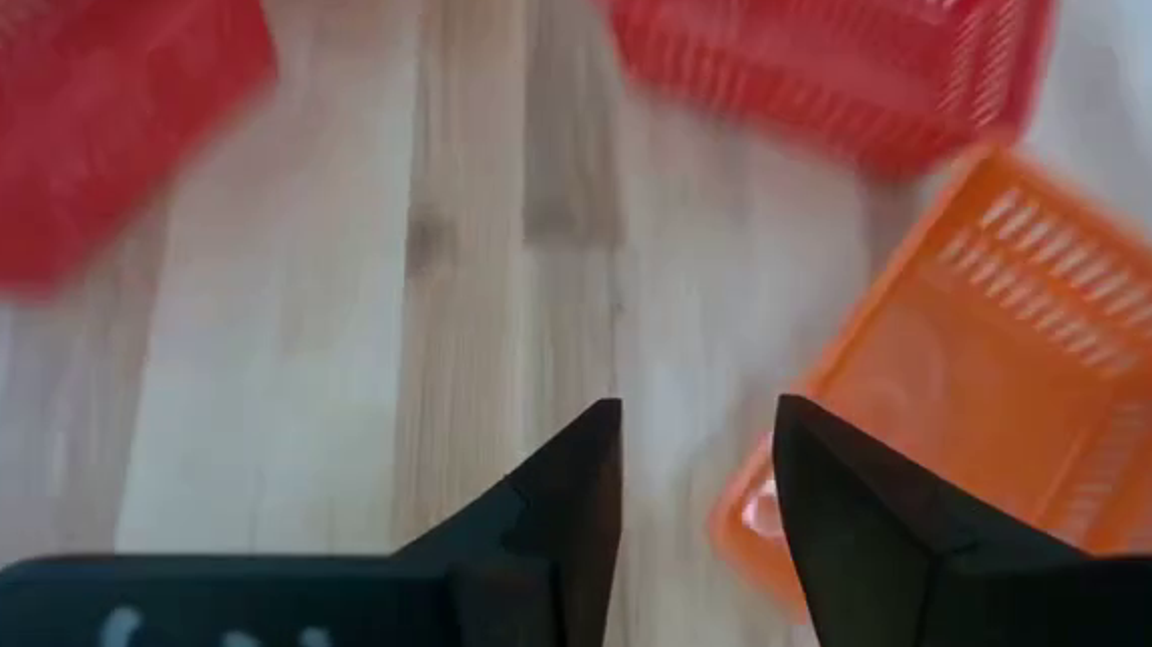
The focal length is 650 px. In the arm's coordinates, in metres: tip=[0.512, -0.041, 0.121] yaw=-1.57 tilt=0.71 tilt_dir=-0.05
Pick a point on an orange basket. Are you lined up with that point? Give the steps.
Orange basket: pixel (1046, 362)
Going straight down, the gripper lands at: (644, 489)
Offset right in the picture ≈ 0.154 m
Offset up in the picture ≈ 0.048 m
Picture right, in the arm's axes = (cos(yaw), sin(yaw)) = (cos(-1.57), sin(-1.57)) = (0.001, -1.000)
Picture up, in the arm's axes = (-sin(yaw), cos(yaw)) = (1.000, 0.001)
Move = offset right × picture right + offset up × picture up = 0.154 × (0.001, -1.000) + 0.048 × (1.000, 0.001) = (0.048, -0.154) m
Target = tip + move = (0.512, -0.041) + (0.048, -0.154) = (0.560, -0.195) m
Length of the move = √(0.048² + (-0.154)²) = 0.161 m
Lined up (within 0.02 m)? 0.161 ≥ 0.02, so no
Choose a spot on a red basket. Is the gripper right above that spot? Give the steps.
Red basket: pixel (867, 49)
Going straight down, the gripper lands at: (644, 489)
Offset right in the picture ≈ 0.096 m
Offset up in the picture ≈ 0.185 m
Picture right, in the arm's axes = (cos(yaw), sin(yaw)) = (cos(-1.57), sin(-1.57)) = (0.001, -1.000)
Picture up, in the arm's axes = (-sin(yaw), cos(yaw)) = (1.000, 0.001)
Move = offset right × picture right + offset up × picture up = 0.096 × (0.001, -1.000) + 0.185 × (1.000, 0.001) = (0.185, -0.096) m
Target = tip + move = (0.512, -0.041) + (0.185, -0.096) = (0.697, -0.137) m
Length of the move = √(0.185² + (-0.096)²) = 0.208 m
Lined up (within 0.02 m)? 0.208 ≥ 0.02, so no
